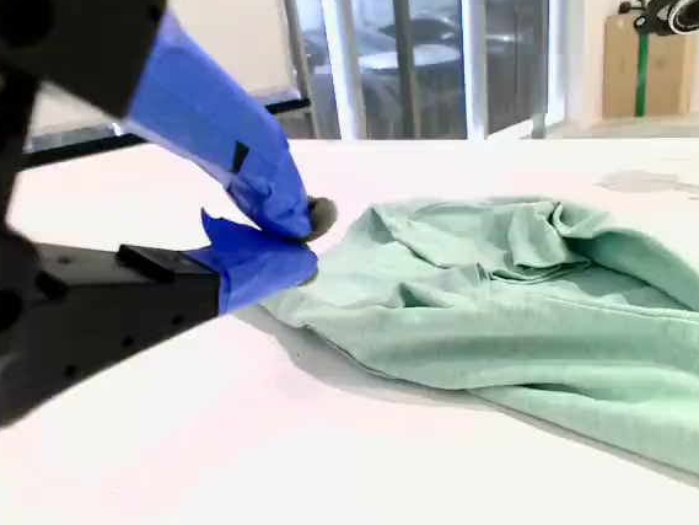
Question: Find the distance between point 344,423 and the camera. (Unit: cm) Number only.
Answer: 18.6

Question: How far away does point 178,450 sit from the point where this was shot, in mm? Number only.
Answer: 184

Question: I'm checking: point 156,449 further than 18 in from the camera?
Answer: no

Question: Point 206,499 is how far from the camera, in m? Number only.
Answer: 0.160

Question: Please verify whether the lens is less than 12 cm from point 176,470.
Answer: no

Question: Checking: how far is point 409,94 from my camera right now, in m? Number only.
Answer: 2.207

